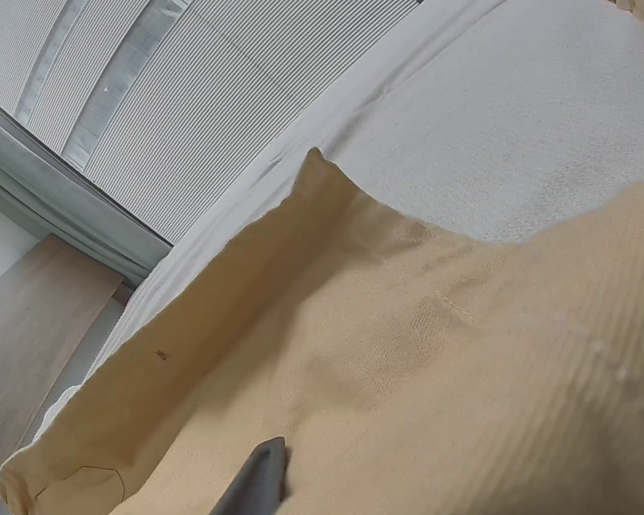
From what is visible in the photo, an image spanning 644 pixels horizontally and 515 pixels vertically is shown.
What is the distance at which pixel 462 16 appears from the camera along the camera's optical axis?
1.035 ft

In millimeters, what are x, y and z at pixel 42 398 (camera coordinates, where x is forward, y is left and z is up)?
(674, 838, -417)

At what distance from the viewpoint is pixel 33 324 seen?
0.792 m

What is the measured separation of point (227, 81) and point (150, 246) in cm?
70.0

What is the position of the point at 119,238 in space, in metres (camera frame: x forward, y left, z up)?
(1.110, 0.807, 0.087)

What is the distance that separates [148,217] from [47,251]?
45.9cm

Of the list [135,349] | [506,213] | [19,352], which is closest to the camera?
[506,213]

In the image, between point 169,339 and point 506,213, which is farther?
point 169,339

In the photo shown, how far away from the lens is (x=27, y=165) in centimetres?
87.9

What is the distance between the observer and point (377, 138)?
0.247 m

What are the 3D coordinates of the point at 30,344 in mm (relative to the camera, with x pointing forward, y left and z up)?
(744, 943, -270)

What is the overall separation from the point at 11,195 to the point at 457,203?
1563 mm

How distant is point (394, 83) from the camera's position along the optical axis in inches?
12.62

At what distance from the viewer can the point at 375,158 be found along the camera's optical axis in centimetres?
22.3

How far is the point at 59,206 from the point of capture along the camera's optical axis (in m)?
0.975

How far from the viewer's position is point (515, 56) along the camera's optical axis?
0.168m

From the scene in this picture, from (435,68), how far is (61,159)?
1.466 metres

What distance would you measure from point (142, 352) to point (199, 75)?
108.5 cm

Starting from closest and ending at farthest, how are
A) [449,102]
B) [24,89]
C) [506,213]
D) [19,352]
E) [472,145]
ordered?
[506,213] < [472,145] < [449,102] < [19,352] < [24,89]

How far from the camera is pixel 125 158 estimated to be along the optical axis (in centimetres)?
105.9

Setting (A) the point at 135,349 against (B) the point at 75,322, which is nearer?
(A) the point at 135,349

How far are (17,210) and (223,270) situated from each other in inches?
59.10

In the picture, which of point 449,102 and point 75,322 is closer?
point 449,102
